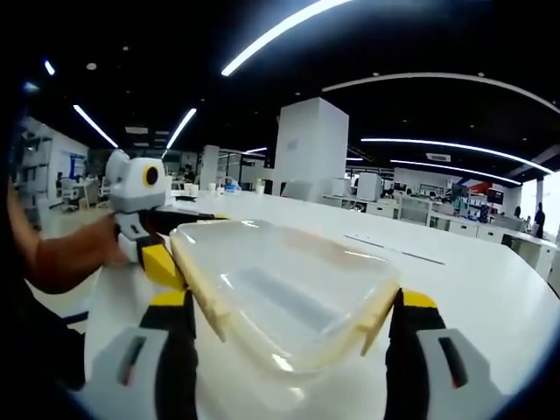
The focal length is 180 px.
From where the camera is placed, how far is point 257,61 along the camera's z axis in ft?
6.974

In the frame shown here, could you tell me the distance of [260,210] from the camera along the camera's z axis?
811mm

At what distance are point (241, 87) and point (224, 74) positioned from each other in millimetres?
836

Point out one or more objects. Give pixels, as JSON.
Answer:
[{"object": "forearm", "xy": [61, 257]}]

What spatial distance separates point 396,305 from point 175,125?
21.527ft

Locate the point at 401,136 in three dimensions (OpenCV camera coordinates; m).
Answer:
(2.941, -2.017, 3.926)

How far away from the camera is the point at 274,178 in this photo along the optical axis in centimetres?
376.0

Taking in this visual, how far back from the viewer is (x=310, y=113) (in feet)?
9.982

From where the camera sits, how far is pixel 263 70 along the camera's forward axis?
2370mm

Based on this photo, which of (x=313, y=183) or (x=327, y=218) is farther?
(x=313, y=183)

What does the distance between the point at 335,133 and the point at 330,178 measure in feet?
3.051

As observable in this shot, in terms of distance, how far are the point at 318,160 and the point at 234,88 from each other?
2214mm

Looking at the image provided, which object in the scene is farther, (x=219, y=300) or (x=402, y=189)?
(x=402, y=189)

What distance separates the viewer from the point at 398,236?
545 millimetres

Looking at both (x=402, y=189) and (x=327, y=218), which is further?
(x=402, y=189)

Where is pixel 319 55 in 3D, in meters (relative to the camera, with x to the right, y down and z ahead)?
(0.426, -2.210, 1.874)

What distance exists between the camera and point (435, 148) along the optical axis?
4.018 meters

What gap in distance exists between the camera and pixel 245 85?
2.831 meters
